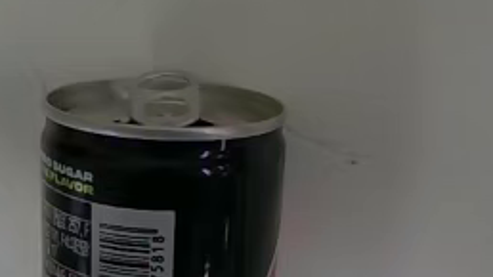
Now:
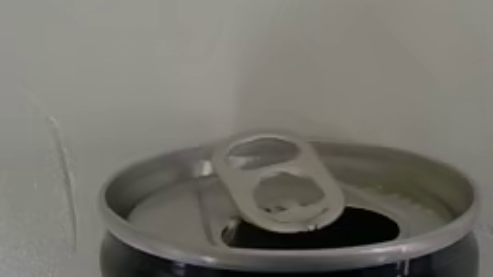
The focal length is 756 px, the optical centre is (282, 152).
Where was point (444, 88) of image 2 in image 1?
[292, 49]
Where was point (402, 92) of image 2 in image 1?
[264, 51]
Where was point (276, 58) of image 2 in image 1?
[178, 25]
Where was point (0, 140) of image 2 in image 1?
out of view
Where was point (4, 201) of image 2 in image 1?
out of view
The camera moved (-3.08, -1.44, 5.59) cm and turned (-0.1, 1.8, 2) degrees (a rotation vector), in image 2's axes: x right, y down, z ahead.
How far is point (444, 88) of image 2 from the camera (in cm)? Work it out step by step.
Same point in image 1: (292, 49)
Lens distortion: small
With the camera's turn undone = (292, 49) rotated by (0.1, -1.8, -2) degrees = (265, 48)
Disparity in x = 265 - 444 = -179 px
Pixels from centre = 265 - 282 = -17 px
Depth = (focal length × move right - pixels from centre × move ahead) / disparity = (756 × (-3.08) - (-17) × 5.59) / (-179) = (-2328.48 - (-95.03)) / (-179) = -2233.45 / (-179) = 12.5 cm
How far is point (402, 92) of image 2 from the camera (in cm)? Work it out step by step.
Same point in image 1: (264, 51)
Lens distortion: small
With the camera's turn undone = (264, 51) rotated by (0.1, -1.8, -2) degrees = (237, 51)
Disparity in x = 237 - 402 = -165 px
Pixels from centre = 237 - 282 = -45 px
Depth = (focal length × move right - pixels from centre × move ahead) / disparity = (756 × (-3.08) - (-45) × 5.59) / (-165) = (-2328.48 - (-251.55)) / (-165) = -2076.93 / (-165) = 12.6 cm
